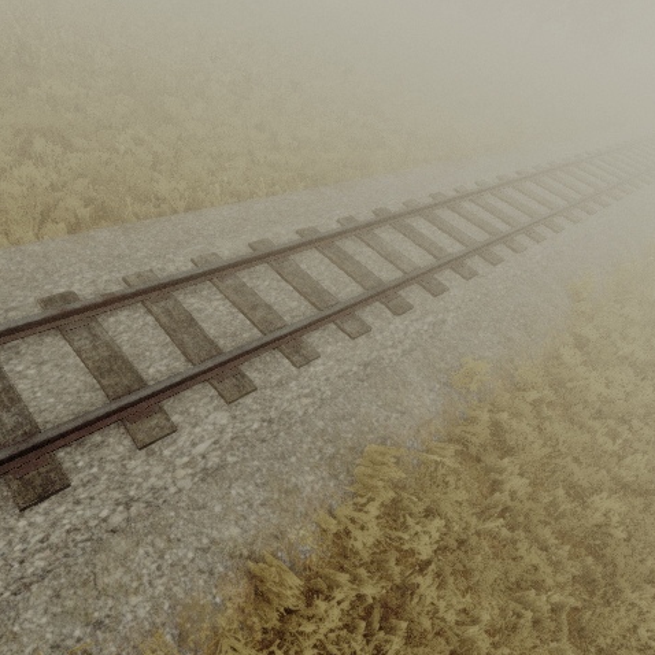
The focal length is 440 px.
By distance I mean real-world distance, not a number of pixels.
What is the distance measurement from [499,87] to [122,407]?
1044 inches

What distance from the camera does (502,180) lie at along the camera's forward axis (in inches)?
511

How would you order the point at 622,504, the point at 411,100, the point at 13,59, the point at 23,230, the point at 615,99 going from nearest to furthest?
the point at 622,504
the point at 23,230
the point at 13,59
the point at 411,100
the point at 615,99

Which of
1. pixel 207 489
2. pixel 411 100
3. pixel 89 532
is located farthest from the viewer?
pixel 411 100

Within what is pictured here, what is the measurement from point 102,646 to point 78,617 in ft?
0.97

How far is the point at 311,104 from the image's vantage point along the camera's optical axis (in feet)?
47.5

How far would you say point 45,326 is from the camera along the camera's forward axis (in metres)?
4.90

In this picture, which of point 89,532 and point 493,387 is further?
point 493,387

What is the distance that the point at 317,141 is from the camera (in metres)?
12.4

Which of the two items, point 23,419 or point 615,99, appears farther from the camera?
point 615,99

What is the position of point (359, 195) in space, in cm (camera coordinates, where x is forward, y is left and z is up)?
(1025, -69, 294)

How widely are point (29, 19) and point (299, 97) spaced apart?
8324 mm

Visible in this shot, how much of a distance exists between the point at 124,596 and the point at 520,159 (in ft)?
54.3

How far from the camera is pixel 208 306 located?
19.8ft

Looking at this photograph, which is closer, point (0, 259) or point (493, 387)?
point (0, 259)

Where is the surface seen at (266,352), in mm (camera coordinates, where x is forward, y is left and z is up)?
(5669, 808, -353)

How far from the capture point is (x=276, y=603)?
375 centimetres

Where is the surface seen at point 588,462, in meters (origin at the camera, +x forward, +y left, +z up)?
(6.68, -3.89, -2.05)

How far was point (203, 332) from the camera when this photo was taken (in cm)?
555

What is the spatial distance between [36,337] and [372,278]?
16.3ft

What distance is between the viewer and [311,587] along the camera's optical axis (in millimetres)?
4214

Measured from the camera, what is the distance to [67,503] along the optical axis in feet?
12.0
